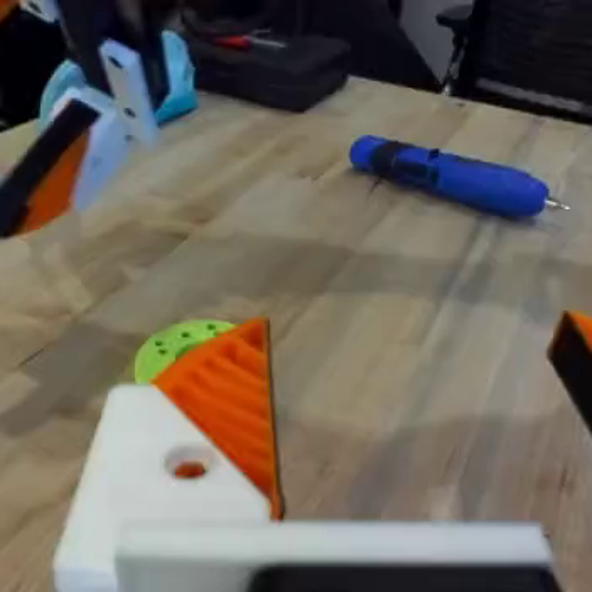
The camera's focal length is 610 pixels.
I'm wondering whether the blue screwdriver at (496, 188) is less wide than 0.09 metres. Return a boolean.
true
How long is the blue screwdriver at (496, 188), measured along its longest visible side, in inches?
About 9.0 inches.
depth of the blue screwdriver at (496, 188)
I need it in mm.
589 millimetres, roughly.
